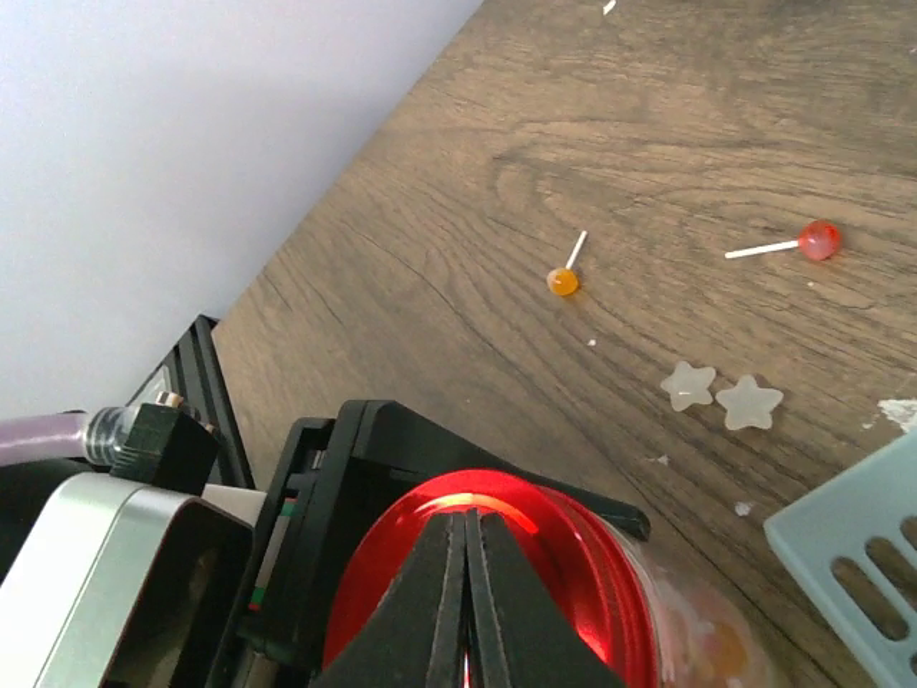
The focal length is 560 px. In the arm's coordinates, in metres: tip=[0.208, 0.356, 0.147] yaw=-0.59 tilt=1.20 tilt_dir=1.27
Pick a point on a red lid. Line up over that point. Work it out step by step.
Red lid: pixel (578, 558)
Going straight down, the gripper lands at: (465, 545)
Offset right in the picture ≈ 0.017 m
Offset up in the picture ≈ -0.003 m
Picture right, in the arm's axes = (cos(yaw), sin(yaw)) = (cos(-0.59), sin(-0.59)) = (0.831, -0.556)
Picture up, in the arm's axes = (-sin(yaw), cos(yaw)) = (0.556, 0.831)
Move = offset right × picture right + offset up × picture up = 0.017 × (0.831, -0.556) + (-0.003) × (0.556, 0.831) = (0.012, -0.012) m
Goal = tip + move = (0.208, 0.356) + (0.012, -0.012) = (0.220, 0.344) m
Length of the move = √(0.012² + (-0.012)²) = 0.017 m
Lined up before moving (within 0.02 m)? 0.017 < 0.02, so yes
